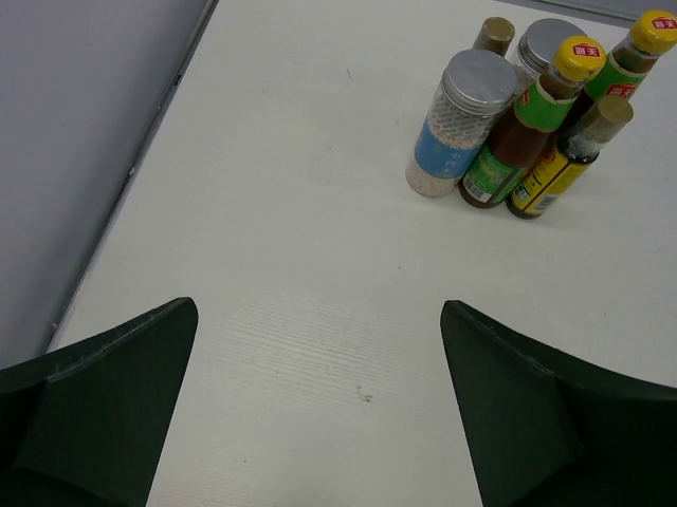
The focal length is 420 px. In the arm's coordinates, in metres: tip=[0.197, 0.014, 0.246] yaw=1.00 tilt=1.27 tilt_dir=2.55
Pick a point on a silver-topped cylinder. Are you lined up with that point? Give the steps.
Silver-topped cylinder: pixel (457, 126)
Where the gripper would land if it went straight down: (313, 380)
Gap right in the image ~ 0.111 m
Gap up in the image ~ 0.189 m
Image right, in the arm's axes = (cos(yaw), sin(yaw)) = (cos(1.00), sin(1.00)) = (0.540, 0.841)
Image up, in the arm's axes = (-sin(yaw), cos(yaw)) = (-0.841, 0.540)
Move = gap right * image right + gap up * image up = 0.111 * (0.540, 0.841) + 0.189 * (-0.841, 0.540) = (-0.099, 0.195) m
New position = tip + move = (0.197, 0.014) + (-0.099, 0.195) = (0.098, 0.209) m
Distance to move = sqrt((-0.099)**2 + 0.195**2) = 0.219 m
Lined up (within 0.02 m)? 0.219 >= 0.02, so no
